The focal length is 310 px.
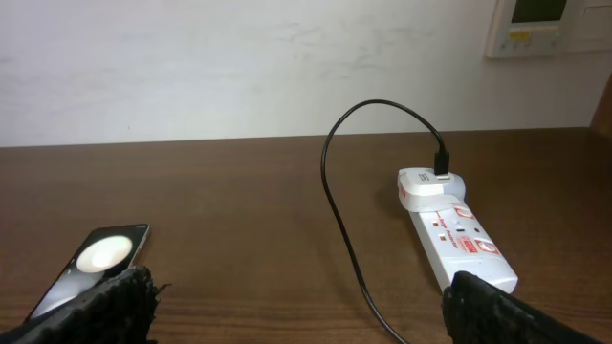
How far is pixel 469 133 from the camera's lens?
0.606 meters

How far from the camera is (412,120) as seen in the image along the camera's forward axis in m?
0.610

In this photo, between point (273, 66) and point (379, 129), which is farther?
point (379, 129)

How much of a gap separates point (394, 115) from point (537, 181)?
0.848ft

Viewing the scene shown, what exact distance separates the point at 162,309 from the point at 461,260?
28.3 centimetres

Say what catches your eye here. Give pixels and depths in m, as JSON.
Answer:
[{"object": "socket", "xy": [449, 227], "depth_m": 0.327}, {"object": "phone", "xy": [91, 260], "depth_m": 0.339}, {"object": "white adapter", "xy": [431, 186], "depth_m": 0.345}]

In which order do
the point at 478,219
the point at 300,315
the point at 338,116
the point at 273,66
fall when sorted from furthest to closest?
the point at 338,116 > the point at 273,66 > the point at 478,219 > the point at 300,315

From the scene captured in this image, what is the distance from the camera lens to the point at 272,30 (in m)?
0.532

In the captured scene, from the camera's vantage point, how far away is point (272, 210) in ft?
1.364

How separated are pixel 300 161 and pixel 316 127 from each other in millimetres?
114

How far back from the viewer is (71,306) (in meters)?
0.066

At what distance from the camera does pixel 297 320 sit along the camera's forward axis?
27.2cm

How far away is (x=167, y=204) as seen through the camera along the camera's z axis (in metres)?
0.438

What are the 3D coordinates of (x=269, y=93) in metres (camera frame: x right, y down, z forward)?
(-0.064, -0.147, 0.585)

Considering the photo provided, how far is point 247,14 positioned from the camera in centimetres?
52.0

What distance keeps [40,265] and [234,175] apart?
0.262 m

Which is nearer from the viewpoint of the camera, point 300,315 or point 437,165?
point 300,315

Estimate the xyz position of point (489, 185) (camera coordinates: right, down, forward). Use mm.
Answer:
(267, 21, 443)
